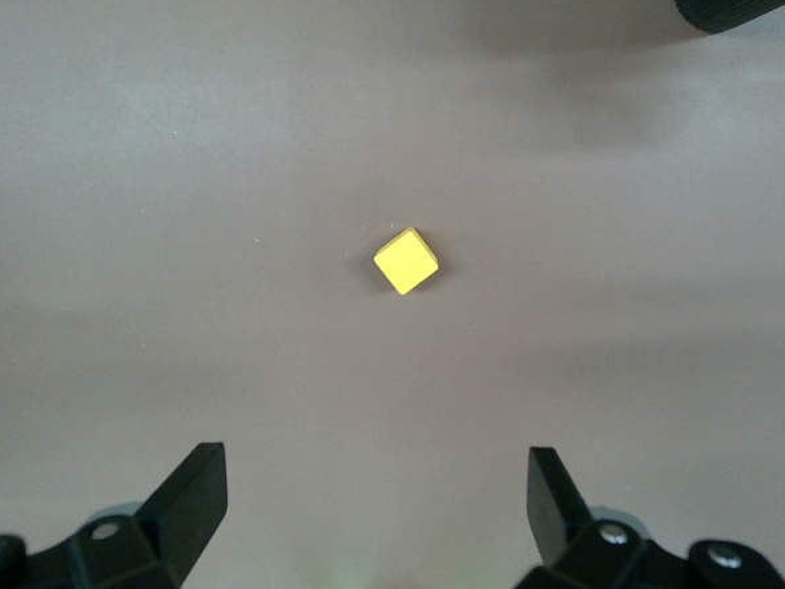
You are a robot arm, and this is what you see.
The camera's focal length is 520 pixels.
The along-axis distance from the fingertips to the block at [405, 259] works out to 37.1 centimeters.
